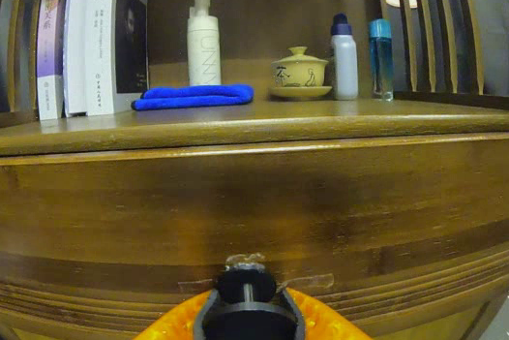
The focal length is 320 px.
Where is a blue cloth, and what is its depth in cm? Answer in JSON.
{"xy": [207, 95], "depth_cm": 36.6}
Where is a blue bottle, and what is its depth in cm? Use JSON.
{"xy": [379, 27], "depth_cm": 40.4}
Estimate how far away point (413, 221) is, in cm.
15.3
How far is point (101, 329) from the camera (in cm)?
16.1
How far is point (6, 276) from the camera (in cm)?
15.5
